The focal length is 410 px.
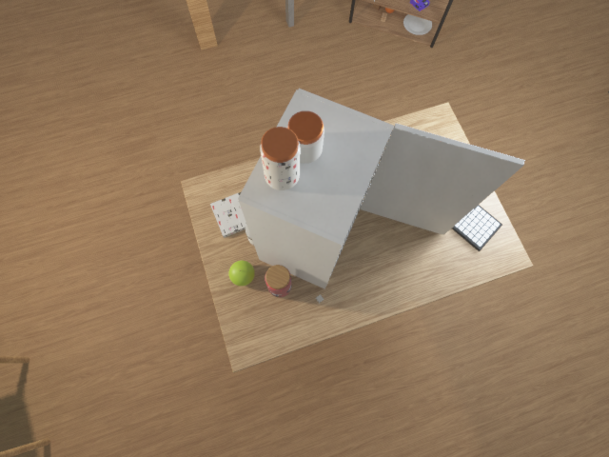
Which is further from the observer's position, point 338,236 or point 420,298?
point 420,298

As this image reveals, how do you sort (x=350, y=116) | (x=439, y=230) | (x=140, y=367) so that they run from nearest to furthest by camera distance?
(x=350, y=116)
(x=439, y=230)
(x=140, y=367)

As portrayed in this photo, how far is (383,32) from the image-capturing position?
2.57 m

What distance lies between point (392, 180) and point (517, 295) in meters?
1.32

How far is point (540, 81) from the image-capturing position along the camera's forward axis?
248.1 cm

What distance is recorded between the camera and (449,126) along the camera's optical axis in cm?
152.9

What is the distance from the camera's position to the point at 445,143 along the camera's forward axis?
0.92 meters

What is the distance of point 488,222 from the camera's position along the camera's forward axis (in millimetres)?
1396

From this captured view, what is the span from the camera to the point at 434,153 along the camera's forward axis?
97.1 cm

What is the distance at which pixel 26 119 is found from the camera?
2332 mm

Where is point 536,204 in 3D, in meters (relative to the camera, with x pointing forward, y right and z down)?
(2.233, 1.250, -0.131)

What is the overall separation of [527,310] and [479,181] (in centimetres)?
134.2

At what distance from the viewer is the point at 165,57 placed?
2.48 m

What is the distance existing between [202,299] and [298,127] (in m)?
1.43

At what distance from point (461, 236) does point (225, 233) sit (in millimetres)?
791

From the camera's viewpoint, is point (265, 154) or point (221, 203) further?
point (221, 203)

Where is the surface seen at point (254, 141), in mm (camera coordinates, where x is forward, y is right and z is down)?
(2317, -280, -488)
